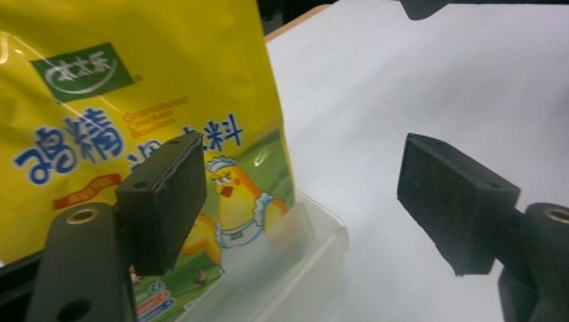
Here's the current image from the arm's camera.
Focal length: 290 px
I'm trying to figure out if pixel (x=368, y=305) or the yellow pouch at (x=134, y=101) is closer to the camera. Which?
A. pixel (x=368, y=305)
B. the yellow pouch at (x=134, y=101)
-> B. the yellow pouch at (x=134, y=101)
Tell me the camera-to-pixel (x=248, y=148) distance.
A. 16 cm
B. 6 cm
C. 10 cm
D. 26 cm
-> A. 16 cm
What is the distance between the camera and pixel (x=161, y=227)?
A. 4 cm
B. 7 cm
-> B. 7 cm
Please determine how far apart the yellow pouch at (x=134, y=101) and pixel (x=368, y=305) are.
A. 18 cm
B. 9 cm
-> A. 18 cm
